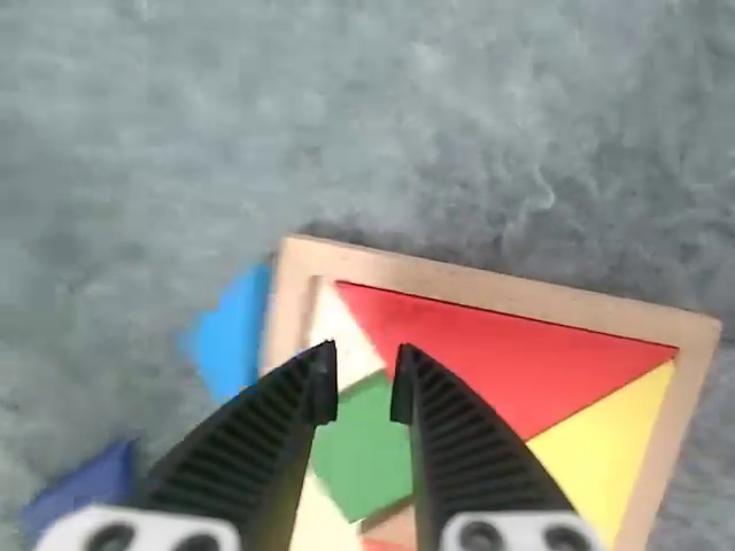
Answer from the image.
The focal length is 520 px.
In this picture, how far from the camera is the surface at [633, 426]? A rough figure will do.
About 146 millimeters
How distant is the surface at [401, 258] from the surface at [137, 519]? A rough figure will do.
About 91 millimeters
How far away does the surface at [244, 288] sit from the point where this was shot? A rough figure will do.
About 158 millimeters
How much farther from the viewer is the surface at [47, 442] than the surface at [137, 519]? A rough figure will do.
About 107 millimeters
